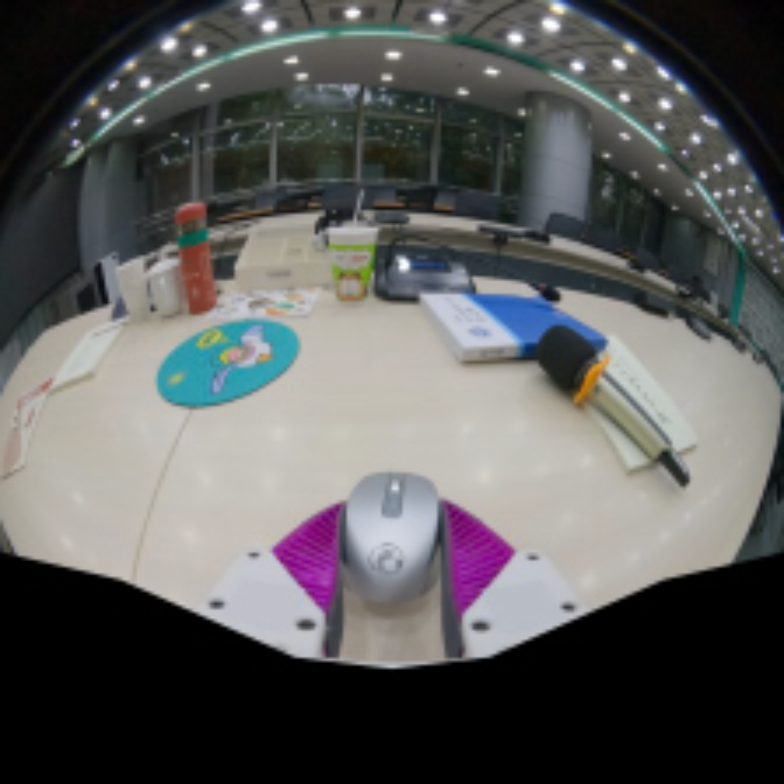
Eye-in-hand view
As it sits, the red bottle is 20.6 centimeters tall.
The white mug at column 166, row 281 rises 10.9 centimeters from the work surface.
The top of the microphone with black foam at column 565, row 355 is 6.9 centimeters above the work surface.
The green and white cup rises 13.3 centimeters from the work surface.
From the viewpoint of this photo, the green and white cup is 46.1 centimeters away.
